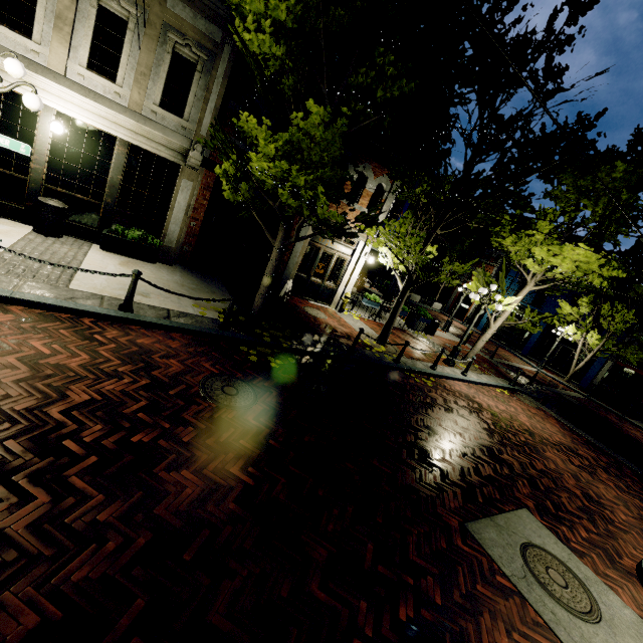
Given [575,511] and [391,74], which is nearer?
[391,74]

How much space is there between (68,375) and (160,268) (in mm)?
5859

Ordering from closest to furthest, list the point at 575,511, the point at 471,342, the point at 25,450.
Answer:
the point at 25,450 → the point at 575,511 → the point at 471,342

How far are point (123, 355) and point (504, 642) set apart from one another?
6.30 metres

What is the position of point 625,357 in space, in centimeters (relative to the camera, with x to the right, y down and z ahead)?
(2080, 244, 2200)

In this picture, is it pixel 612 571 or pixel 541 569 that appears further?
pixel 612 571

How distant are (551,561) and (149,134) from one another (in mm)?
12400

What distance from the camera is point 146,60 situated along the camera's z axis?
8000 millimetres

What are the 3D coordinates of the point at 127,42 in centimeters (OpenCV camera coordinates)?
(-474, -680, 784)

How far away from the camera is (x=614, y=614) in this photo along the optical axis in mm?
4492

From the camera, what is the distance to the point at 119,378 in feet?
15.7

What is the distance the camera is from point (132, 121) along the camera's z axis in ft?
26.9

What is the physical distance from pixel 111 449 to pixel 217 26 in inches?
402

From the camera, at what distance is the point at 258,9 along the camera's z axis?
5.11m

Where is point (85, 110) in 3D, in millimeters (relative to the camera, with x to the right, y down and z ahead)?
(-5768, -5178, 7871)

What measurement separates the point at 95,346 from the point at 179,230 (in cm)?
574

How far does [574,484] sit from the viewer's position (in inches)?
314

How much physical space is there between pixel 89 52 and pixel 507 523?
13.3 m

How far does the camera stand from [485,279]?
50.1ft

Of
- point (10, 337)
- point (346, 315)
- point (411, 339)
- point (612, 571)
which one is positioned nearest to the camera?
point (10, 337)

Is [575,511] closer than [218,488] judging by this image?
No

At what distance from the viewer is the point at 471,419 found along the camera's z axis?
920 centimetres

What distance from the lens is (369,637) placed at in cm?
298
